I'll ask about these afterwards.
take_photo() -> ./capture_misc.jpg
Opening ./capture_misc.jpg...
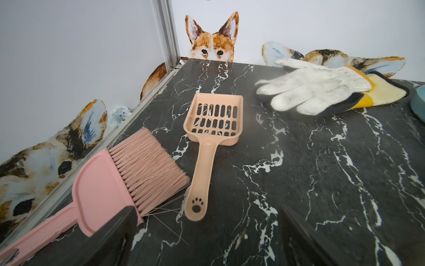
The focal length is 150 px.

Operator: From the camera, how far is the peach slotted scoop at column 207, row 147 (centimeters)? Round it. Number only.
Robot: 19
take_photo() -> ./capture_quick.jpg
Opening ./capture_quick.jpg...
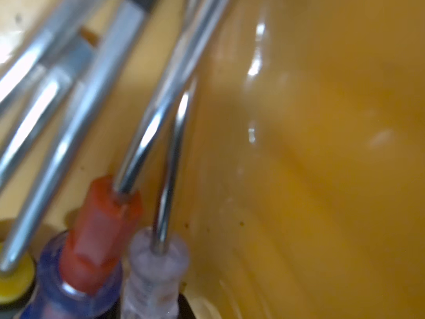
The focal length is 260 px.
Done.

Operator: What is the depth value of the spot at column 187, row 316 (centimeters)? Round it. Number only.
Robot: 8
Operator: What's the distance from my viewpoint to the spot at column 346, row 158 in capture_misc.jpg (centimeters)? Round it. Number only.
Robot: 20
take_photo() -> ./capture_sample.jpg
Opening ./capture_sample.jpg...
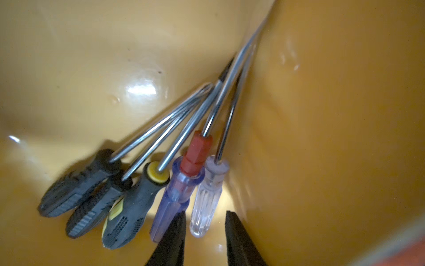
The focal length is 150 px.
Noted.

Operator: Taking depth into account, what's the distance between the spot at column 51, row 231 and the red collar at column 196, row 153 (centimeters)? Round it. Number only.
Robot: 13
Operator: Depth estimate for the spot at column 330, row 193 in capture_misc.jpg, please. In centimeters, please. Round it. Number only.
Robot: 17
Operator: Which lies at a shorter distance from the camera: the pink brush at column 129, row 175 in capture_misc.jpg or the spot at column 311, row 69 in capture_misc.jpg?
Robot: pink brush at column 129, row 175 in capture_misc.jpg
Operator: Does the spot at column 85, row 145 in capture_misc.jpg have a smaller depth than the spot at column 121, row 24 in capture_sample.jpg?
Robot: no
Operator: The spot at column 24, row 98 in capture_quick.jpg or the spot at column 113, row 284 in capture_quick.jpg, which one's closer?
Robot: spot at column 24, row 98 in capture_quick.jpg
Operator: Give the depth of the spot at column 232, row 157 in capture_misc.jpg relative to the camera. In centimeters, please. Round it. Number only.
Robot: 21
